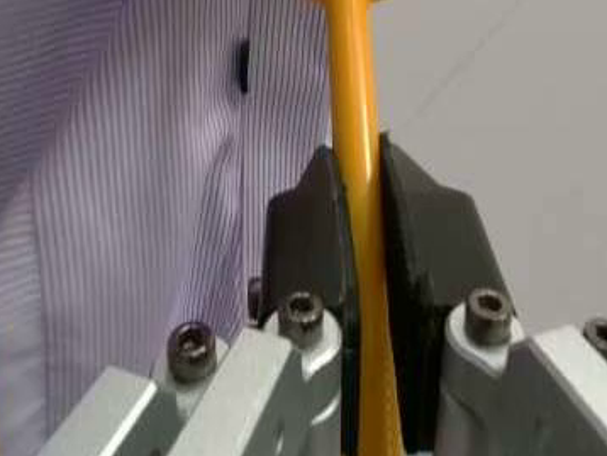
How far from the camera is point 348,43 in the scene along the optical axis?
13.1 cm

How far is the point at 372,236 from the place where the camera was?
11.8cm

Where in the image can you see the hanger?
[351,60]

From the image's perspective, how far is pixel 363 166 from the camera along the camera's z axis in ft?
0.399

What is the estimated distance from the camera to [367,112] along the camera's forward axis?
126mm

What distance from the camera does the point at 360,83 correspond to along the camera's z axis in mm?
128
